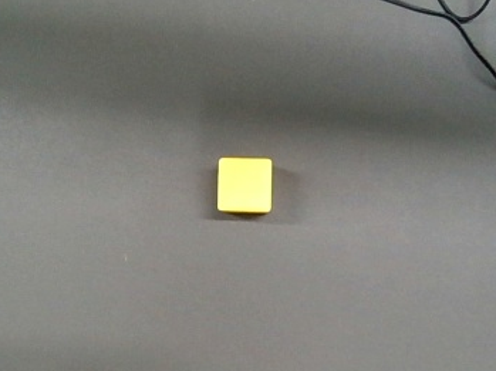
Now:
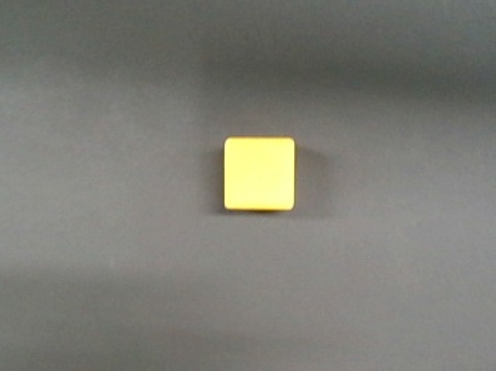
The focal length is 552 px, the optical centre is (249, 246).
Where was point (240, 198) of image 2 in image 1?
[230, 202]
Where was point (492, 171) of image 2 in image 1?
[426, 188]
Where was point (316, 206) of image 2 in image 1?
[289, 213]
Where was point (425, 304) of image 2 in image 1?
[376, 294]
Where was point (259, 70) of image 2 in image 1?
[246, 108]
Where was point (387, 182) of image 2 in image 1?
[344, 196]
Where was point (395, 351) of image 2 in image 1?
[352, 332]
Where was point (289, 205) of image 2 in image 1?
[267, 209]
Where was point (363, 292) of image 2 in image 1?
[326, 283]
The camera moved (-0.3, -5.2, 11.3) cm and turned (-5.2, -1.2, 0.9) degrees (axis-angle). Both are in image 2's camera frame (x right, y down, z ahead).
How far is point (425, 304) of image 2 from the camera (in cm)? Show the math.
In image 1: (376, 294)
Lens distortion: small
With the camera's turn undone = (376, 294) rotated by (5.2, 1.2, -0.9) degrees = (388, 242)
Parallax in y = 242 - 304 = -62 px
Pixels from centre = 242 - 246 = -4 px
Depth = (focal length * move down - pixels from centre * move ahead) / parallax = (552 * (-5.2) - (-4) * 11.3) / (-62) = (-2870.4 - (-45.2)) / (-62) = -2825.2 / (-62) = 45.6 cm
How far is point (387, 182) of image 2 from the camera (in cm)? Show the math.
In image 1: (344, 196)
Lens distortion: small
With the camera's turn undone = (344, 196) rotated by (5.2, 1.2, -0.9) degrees = (356, 143)
Parallax in y = 143 - 182 = -39 px
Pixels from centre = 143 - 246 = -103 px
Depth = (focal length * move down - pixels from centre * move ahead) / parallax = (552 * (-5.2) - (-103) * 11.3) / (-39) = (-2870.4 - (-1163.9)) / (-39) = -1706.5 / (-39) = 43.8 cm
